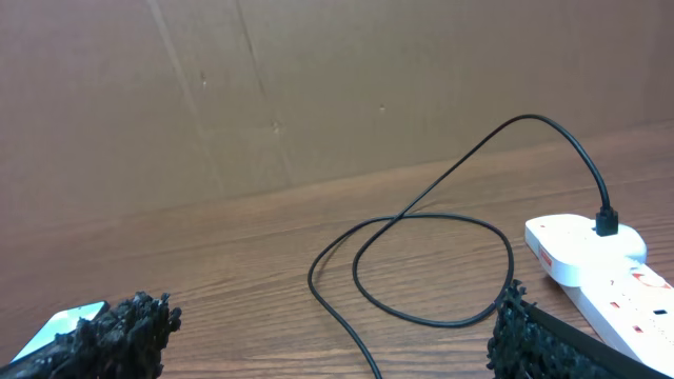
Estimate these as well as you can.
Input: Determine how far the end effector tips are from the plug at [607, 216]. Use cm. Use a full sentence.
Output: The separation between the fingertips and the plug at [607, 216] measures 27.6 centimeters.
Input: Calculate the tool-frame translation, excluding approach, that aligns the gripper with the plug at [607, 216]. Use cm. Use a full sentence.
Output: The sideways and vertical offset from the gripper's axis to the plug at [607, 216] is 21.4 centimeters to the right and 6.0 centimeters down.
